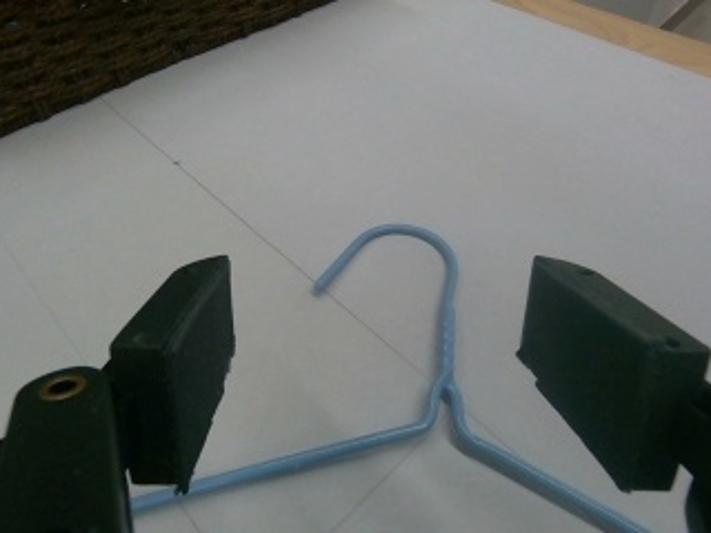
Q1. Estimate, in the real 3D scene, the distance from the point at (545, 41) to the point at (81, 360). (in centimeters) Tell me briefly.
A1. Estimated: 35.8 cm.

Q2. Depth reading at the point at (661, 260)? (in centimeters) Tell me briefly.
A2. Roughly 22.3 cm from the viewpoint.

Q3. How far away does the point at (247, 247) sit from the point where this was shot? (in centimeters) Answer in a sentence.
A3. Its depth is about 22.4 cm.

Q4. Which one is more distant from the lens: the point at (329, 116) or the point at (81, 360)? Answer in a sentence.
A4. It's the point at (329, 116).

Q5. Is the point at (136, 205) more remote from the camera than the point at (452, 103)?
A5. No

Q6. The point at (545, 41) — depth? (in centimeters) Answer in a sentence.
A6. The point at (545, 41) sits about 35.3 cm away.

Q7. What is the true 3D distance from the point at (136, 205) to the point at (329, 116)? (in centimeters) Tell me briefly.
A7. roughly 12.3 cm

